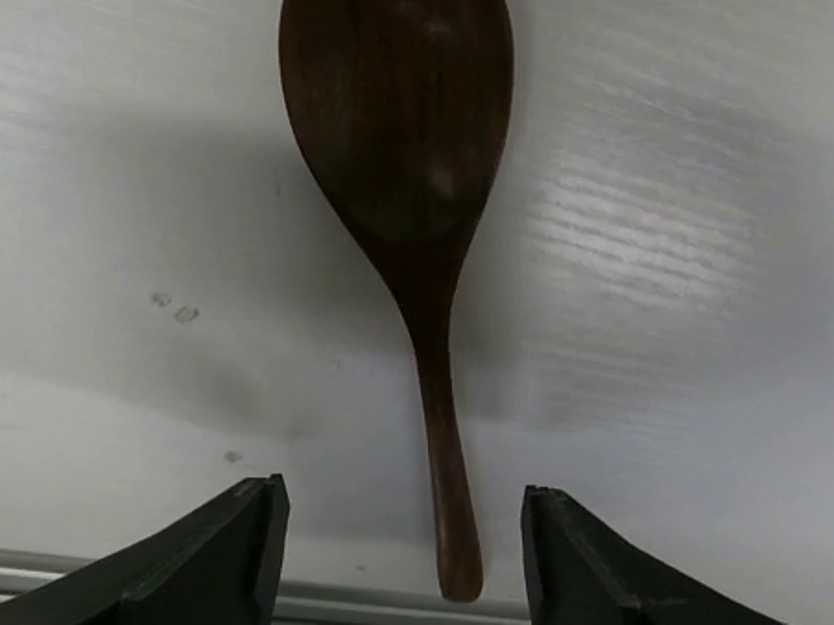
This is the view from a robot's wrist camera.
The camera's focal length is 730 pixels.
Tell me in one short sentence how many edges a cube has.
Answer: A cube has 12 edges.
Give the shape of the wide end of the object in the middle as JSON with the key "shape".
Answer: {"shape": "oval"}
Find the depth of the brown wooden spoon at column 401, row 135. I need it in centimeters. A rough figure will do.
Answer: Estimated at 10 cm.
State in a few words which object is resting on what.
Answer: Spoon on a pale surface
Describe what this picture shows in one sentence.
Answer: A dark brown wooden spoon lies on a pale, shiny surface, with two black gripper fingers at the bottom of the view.
